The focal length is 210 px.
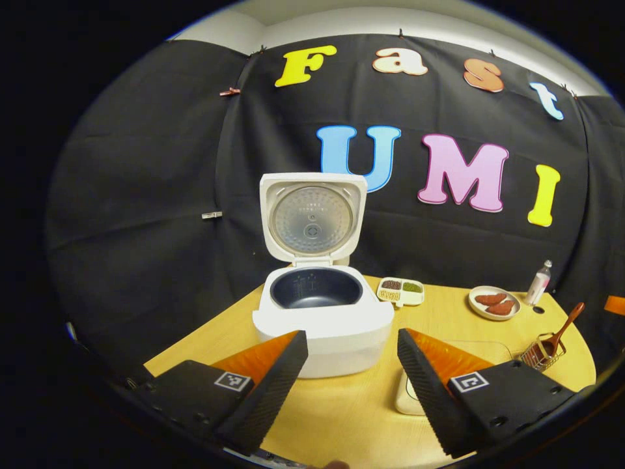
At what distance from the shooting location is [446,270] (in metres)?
0.678

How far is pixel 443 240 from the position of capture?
2.180ft

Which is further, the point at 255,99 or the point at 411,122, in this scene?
the point at 255,99

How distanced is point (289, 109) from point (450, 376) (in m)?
1.031

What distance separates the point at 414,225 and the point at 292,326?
2.060ft

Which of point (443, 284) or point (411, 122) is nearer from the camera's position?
point (411, 122)

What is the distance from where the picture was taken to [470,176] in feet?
1.865

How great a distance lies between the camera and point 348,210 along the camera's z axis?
0.490 meters

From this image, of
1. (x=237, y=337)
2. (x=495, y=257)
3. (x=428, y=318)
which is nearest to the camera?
(x=237, y=337)

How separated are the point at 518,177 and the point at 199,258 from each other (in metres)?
1.438

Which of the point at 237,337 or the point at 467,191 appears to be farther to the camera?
the point at 467,191

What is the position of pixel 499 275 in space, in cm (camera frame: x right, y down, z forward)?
(74.2, 19.3, 56.9)

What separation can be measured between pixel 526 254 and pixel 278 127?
4.104ft

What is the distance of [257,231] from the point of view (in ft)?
3.170

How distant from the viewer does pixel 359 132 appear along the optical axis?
27.82 inches

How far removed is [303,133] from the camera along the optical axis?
0.795 meters

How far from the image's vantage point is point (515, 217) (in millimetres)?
506

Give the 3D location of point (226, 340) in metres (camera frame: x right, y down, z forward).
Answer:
(-0.227, 0.288, 0.421)

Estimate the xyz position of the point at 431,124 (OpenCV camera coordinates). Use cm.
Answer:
(41.8, -47.5, 57.9)

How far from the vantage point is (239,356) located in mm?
103

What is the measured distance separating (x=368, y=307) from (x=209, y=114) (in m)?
1.085

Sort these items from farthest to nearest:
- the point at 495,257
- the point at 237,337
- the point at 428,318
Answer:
1. the point at 495,257
2. the point at 428,318
3. the point at 237,337

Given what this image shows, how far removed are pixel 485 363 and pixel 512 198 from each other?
2.707 ft
